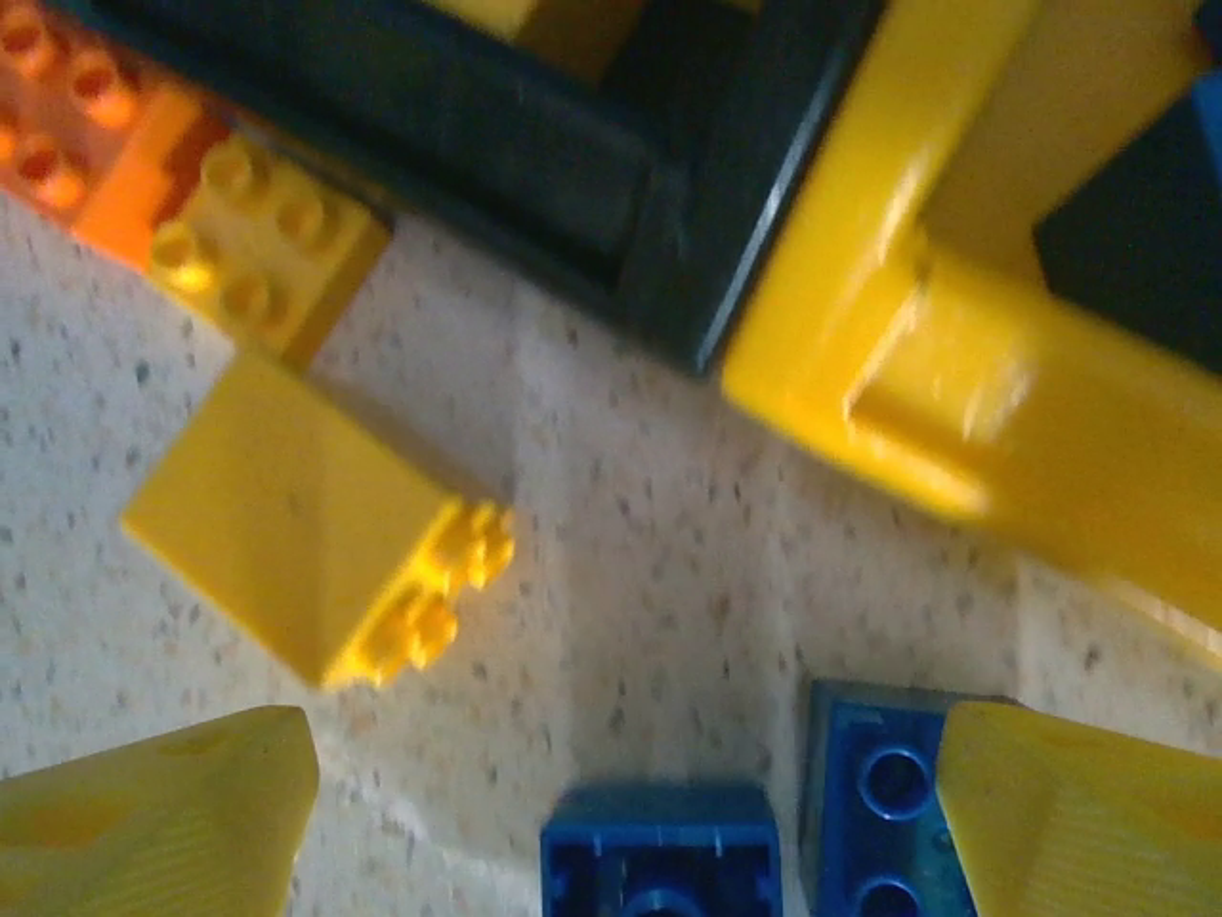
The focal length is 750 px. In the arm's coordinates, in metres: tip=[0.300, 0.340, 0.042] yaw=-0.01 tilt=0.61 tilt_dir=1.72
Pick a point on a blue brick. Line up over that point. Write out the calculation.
Blue brick: at (631, 849)
Going straight down, the gripper lands at: (643, 704)
Offset right in the picture ≈ 0.000 m
Offset up in the picture ≈ -0.016 m
Picture right, in the arm's axes = (cos(yaw), sin(yaw)) = (cos(-0.01), sin(-0.01)) = (1.000, -0.010)
Picture up, in the arm's axes = (-sin(yaw), cos(yaw)) = (0.010, 1.000)
Move = offset right * picture right + offset up * picture up = 0.000 * (1.000, -0.010) + (-0.016) * (0.010, 1.000) = (0.000, -0.016) m
Goal = tip + move = (0.300, 0.340) + (0.000, -0.016) = (0.300, 0.324) m
Length of the move = sqrt(0.000^2 + (-0.016)^2) = 0.016 m
Lined up already (within 0.02 m)? 0.016 < 0.02, so yes
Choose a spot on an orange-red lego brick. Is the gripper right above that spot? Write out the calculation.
Orange-red lego brick: at (104, 138)
Going straight down, the gripper lands at: (643, 704)
Offset right in the picture ≈ -0.086 m
Offset up in the picture ≈ 0.093 m
Picture right, in the arm's axes = (cos(yaw), sin(yaw)) = (cos(-0.01), sin(-0.01)) = (1.000, -0.010)
Picture up, in the arm's axes = (-sin(yaw), cos(yaw)) = (0.010, 1.000)
Move = offset right * picture right + offset up * picture up = -0.086 * (1.000, -0.010) + 0.093 * (0.010, 1.000) = (-0.085, 0.094) m
Goal = tip + move = (0.300, 0.340) + (-0.085, 0.094) = (0.215, 0.434) m
Length of the move = sqrt((-0.085)^2 + 0.094^2) = 0.127 m
Lined up (within 0.02 m)? 0.127 >= 0.02, so no
